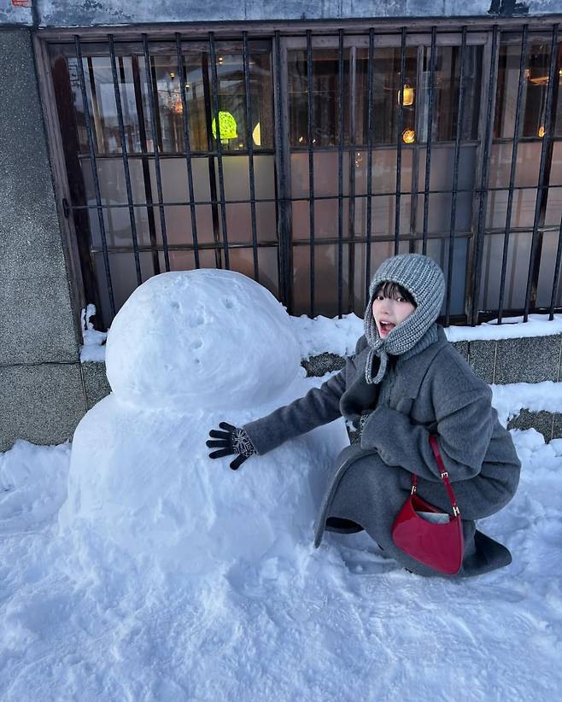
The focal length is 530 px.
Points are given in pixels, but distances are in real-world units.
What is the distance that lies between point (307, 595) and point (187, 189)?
2.90 meters

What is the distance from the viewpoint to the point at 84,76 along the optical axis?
3592 mm

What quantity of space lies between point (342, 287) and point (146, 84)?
199 cm

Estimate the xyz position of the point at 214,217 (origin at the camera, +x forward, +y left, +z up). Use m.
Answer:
(3.95, 0.50, 1.00)

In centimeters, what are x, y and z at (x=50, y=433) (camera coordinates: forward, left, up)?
(383, 167, -60)

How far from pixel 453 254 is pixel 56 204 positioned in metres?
2.90

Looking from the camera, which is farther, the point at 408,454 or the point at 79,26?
the point at 79,26

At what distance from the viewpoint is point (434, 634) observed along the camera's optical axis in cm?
201

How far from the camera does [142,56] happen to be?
358 centimetres

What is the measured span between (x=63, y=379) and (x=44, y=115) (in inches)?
68.6

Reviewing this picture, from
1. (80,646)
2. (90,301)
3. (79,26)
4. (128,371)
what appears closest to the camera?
(80,646)

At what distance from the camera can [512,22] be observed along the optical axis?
3.57m

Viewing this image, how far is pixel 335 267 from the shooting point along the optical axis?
4.14m

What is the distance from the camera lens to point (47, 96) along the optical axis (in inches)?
133

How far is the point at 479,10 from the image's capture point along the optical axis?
3449 mm

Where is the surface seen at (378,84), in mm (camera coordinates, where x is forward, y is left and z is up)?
(3789, -703, 1911)

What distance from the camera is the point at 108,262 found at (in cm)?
383

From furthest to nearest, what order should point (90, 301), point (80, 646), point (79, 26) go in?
point (90, 301)
point (79, 26)
point (80, 646)

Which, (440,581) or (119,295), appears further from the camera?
(119,295)

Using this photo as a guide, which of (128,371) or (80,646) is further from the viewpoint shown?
(128,371)

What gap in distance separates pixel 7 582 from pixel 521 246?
413cm

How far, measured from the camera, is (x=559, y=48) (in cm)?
385

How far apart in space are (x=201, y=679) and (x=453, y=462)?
120 centimetres
